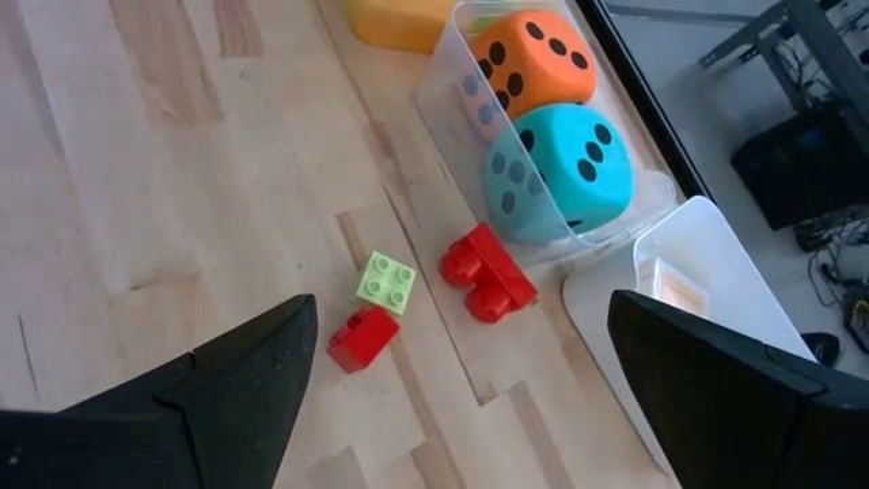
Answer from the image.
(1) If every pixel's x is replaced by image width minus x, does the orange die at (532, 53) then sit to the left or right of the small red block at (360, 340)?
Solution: left
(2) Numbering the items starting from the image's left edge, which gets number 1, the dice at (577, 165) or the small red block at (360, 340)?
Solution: the small red block
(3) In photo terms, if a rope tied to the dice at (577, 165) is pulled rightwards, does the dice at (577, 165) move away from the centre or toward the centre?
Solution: away from the centre
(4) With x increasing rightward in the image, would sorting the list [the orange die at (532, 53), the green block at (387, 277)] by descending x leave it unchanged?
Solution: yes
